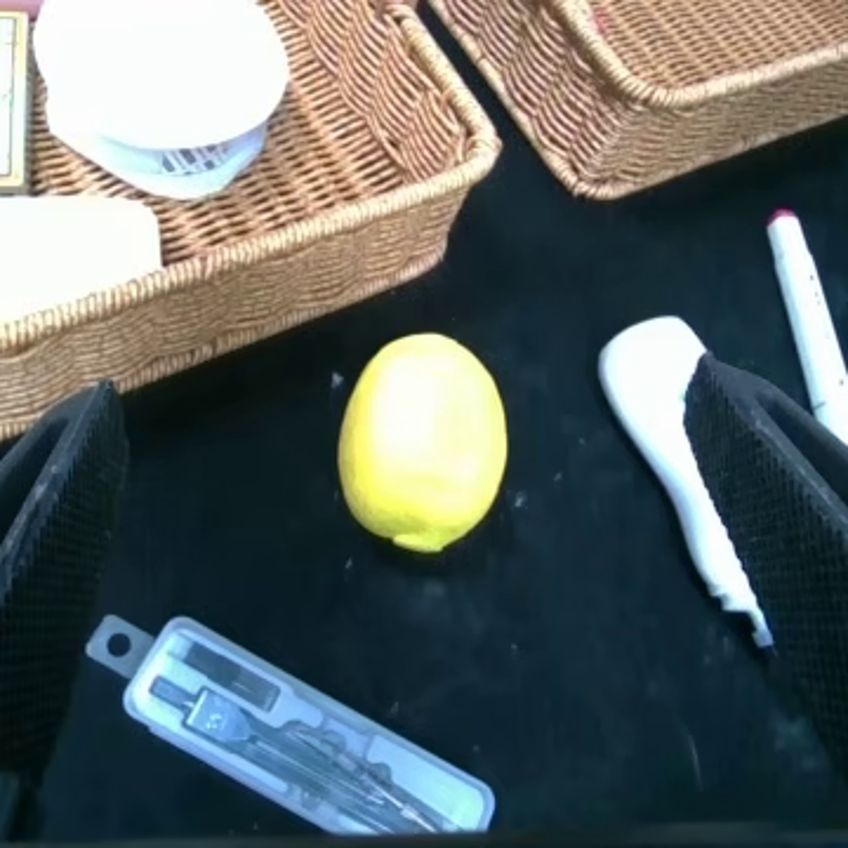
**Question:** What gripper opening do I need for the lemon at [422, 420] in centimetres? Return JSON.
**Answer:** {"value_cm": 5.9}

**Question:** which is nearer, the white marker at [832, 396] or the lemon at [422, 420]
Return JSON.
**Answer:** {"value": "lemon"}

